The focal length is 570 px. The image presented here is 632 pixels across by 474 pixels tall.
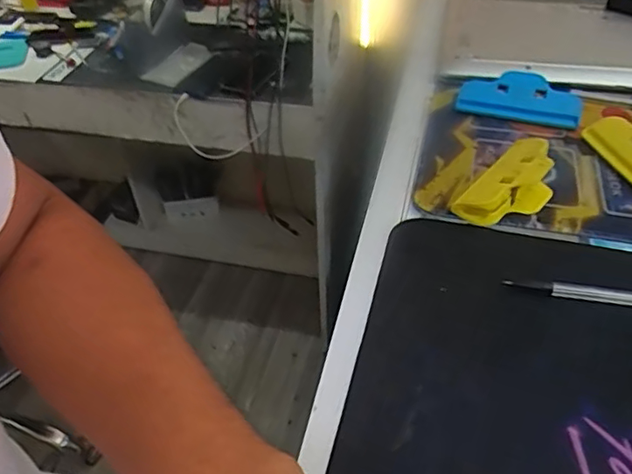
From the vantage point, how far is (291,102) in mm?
1024

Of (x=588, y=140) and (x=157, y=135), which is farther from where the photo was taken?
(x=157, y=135)

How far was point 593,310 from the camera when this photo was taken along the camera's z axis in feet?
1.102

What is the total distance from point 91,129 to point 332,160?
503mm

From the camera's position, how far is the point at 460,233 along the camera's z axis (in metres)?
0.387

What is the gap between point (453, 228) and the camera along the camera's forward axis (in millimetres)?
390

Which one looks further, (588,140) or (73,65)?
(73,65)

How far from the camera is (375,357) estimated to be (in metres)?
0.308

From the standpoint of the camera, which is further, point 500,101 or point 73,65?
point 73,65

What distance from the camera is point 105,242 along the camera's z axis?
1.055 ft

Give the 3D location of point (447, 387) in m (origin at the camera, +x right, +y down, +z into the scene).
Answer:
(0.069, 0.079, 0.299)

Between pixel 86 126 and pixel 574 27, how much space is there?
3.080 feet

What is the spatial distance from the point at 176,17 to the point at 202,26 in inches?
4.34

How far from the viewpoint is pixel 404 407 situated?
291 millimetres

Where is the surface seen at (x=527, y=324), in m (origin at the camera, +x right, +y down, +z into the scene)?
(0.121, 0.050, 0.326)

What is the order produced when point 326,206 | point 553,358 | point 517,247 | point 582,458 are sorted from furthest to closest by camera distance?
1. point 326,206
2. point 517,247
3. point 553,358
4. point 582,458

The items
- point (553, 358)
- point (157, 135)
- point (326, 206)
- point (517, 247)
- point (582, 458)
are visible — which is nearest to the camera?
point (582, 458)

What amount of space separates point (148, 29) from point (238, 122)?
0.911 ft

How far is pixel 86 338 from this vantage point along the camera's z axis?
0.891ft

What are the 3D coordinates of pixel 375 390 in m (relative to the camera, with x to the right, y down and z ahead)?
(0.031, 0.080, 0.297)

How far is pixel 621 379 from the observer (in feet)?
0.987

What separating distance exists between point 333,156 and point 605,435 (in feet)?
2.989

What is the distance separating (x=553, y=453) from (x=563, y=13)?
1.565ft
